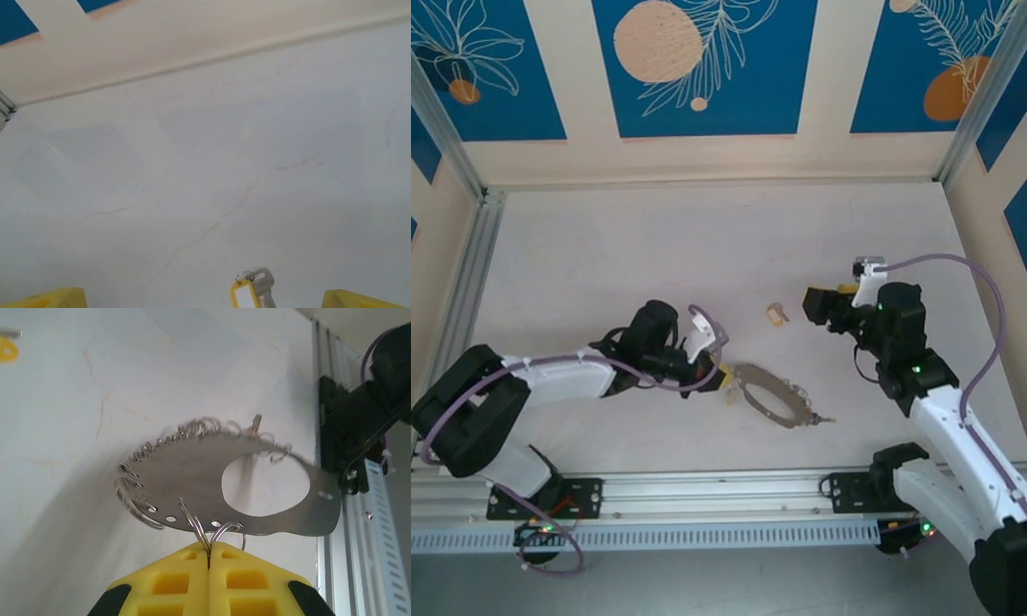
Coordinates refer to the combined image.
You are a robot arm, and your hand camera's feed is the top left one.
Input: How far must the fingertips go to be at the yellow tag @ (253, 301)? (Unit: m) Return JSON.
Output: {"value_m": 0.216}
